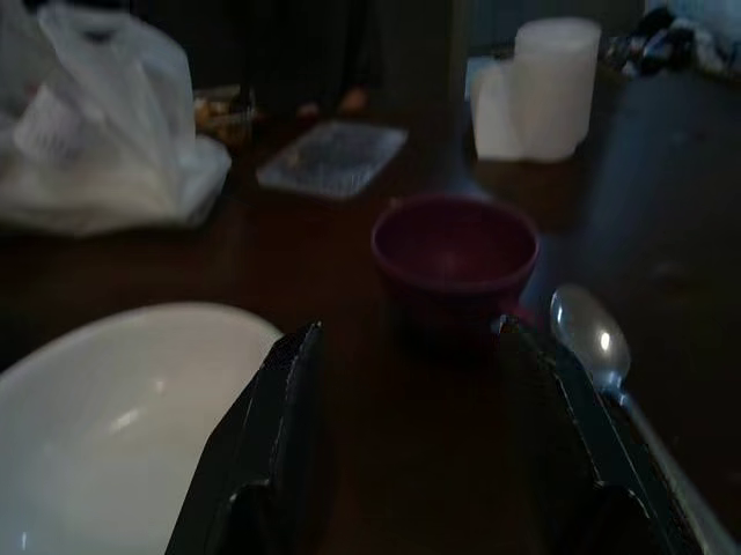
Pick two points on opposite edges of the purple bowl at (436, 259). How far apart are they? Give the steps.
Physical span: about 8.8 cm
Endpoints: (372, 238), (522, 288)
Apparent span = sqrt((522 - 372)^2 + (288 - 238)^2) = 158 px
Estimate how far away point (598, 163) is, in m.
0.471
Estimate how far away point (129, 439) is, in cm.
23.6
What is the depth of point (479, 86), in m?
0.497
